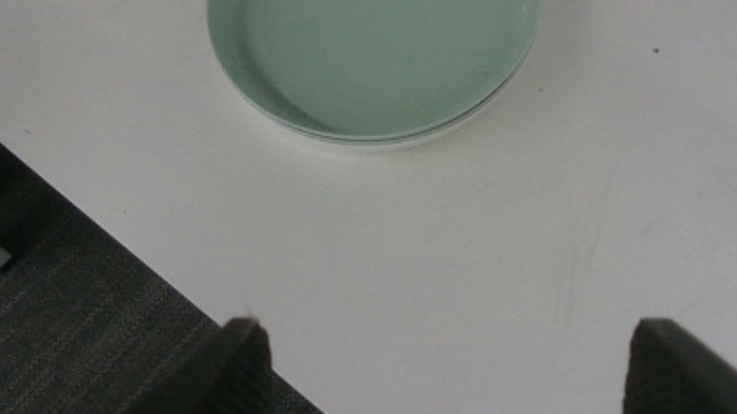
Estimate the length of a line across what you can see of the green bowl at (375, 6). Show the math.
True size ≈ 18.4 cm
Opposite edges: (208, 4), (538, 4)
Apparent size = 538 − 208 = 330 px
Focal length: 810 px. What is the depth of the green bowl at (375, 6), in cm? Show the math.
Distance from the camera = focal length × true size / apparent size = 810 × 18.4 / 330 = 45.2 cm
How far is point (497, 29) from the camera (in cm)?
45.0
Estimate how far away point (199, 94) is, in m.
0.46
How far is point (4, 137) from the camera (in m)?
0.46
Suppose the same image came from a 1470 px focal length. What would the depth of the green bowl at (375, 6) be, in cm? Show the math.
Distance from the camera = focal length × true size / apparent size = 1470 × 18.4 / 330 = 82.0 cm
